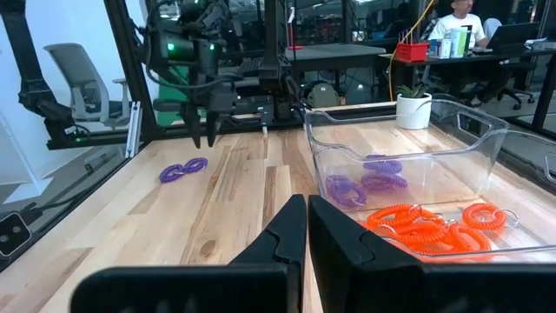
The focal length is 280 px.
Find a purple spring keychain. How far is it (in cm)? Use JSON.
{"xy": [197, 163], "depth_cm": 58.5}
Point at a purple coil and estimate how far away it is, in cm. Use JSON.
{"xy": [377, 182], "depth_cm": 37.3}
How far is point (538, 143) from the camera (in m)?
0.510
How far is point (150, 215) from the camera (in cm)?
42.6
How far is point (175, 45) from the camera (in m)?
0.472
